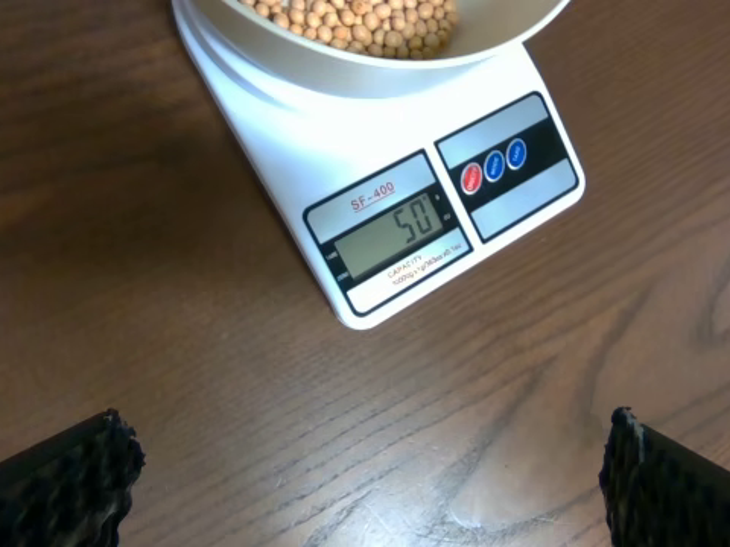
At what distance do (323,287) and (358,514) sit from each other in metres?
0.11

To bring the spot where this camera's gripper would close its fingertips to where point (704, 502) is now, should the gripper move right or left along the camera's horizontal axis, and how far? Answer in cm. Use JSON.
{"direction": "right", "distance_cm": 4.8}

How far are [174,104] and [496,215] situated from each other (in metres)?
0.16

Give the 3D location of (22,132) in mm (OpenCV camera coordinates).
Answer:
(-148, -61, 215)

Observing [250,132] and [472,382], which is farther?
[472,382]

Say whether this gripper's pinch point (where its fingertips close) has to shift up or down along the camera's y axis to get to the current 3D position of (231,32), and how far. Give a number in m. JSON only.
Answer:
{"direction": "up", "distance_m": 0.110}

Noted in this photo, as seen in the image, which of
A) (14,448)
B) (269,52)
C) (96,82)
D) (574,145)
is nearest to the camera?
(269,52)

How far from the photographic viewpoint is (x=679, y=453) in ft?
0.25

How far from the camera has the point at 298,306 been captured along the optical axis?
23.3 centimetres

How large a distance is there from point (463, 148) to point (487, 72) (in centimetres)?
4.2

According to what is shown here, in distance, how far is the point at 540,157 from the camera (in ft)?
0.82

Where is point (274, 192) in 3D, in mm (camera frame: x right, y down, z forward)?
(-39, -35, 216)

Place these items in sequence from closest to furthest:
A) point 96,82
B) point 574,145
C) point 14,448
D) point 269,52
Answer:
point 269,52 → point 14,448 → point 96,82 → point 574,145

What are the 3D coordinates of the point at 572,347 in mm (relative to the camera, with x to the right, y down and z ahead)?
(112, 40, 263)

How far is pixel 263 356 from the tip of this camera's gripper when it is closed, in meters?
0.14

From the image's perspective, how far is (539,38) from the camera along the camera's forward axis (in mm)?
281

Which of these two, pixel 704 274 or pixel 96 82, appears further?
pixel 704 274

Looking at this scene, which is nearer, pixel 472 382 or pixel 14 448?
pixel 14 448

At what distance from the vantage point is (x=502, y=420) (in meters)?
0.25

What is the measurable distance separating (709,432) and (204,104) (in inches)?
12.79

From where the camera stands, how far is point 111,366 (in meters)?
0.21

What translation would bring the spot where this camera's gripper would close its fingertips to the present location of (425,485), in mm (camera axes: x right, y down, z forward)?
(28, 68, 141)

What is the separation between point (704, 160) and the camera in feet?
0.98

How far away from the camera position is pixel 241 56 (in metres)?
0.20

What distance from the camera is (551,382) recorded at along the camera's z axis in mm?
257

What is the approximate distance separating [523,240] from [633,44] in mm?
149

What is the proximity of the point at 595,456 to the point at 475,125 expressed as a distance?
18.4 centimetres
